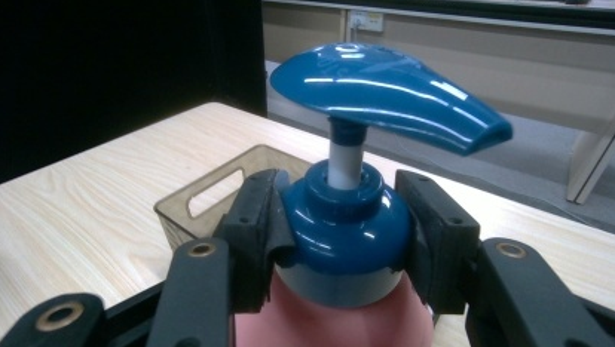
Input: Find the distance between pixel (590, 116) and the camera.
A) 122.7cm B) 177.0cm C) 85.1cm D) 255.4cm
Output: A) 122.7cm
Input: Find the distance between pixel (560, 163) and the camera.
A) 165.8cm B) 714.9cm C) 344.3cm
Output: A) 165.8cm
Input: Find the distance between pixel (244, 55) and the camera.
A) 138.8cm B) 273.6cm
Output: A) 138.8cm
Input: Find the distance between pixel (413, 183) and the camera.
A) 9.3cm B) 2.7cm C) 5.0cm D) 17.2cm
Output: A) 9.3cm
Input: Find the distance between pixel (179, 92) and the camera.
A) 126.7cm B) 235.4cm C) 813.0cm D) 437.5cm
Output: A) 126.7cm
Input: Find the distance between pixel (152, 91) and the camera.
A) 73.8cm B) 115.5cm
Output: B) 115.5cm
